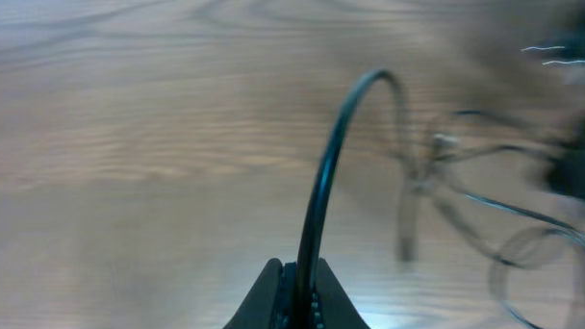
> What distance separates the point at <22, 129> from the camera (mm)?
Roughly 459 mm from the viewpoint.
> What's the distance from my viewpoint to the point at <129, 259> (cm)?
38.8 cm.
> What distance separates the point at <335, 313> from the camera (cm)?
Somewhere near 6.3 cm.
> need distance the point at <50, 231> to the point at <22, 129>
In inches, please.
approx 6.5 in
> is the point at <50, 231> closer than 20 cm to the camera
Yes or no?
no
